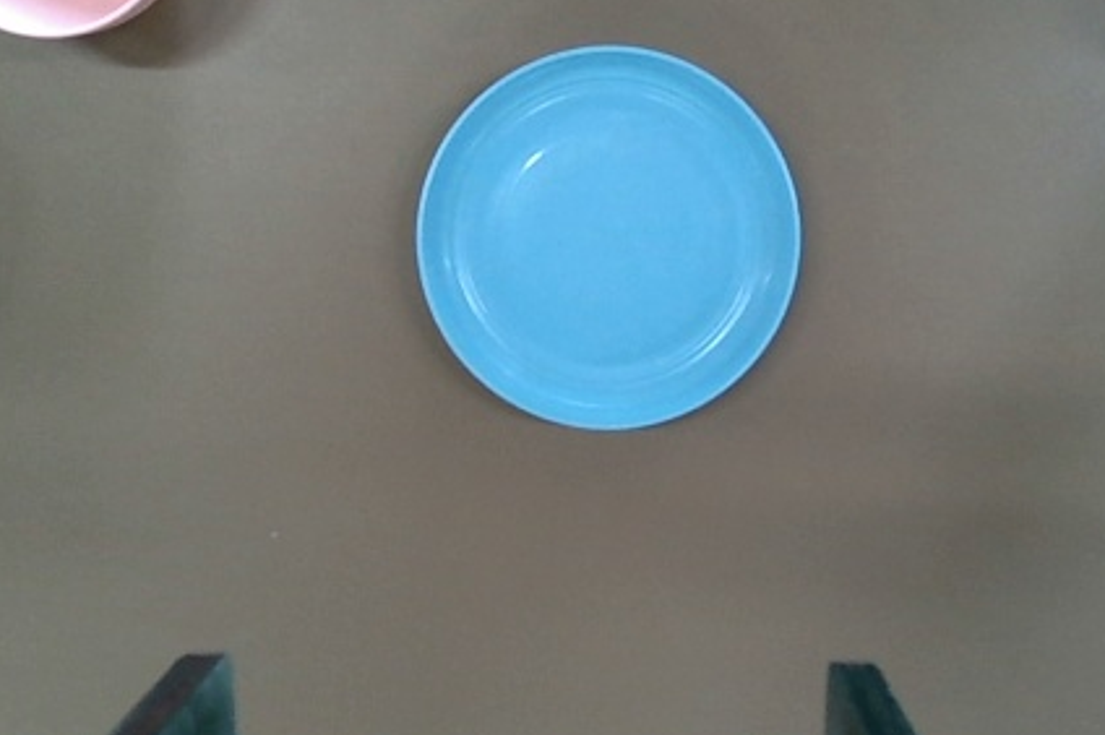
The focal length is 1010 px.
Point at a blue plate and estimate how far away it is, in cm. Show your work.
Position in the image: (608, 235)
Opposite edges: (418, 238), (798, 238)
Span in the image = 798 - 418 = 380 px
Physical span: about 20.0 cm
Distance = focal length * physical span / span in the image = 1010 * 20.0 / 380 = 53.2 cm
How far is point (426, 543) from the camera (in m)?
0.571
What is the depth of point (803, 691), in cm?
58.5
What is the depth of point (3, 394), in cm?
55.8
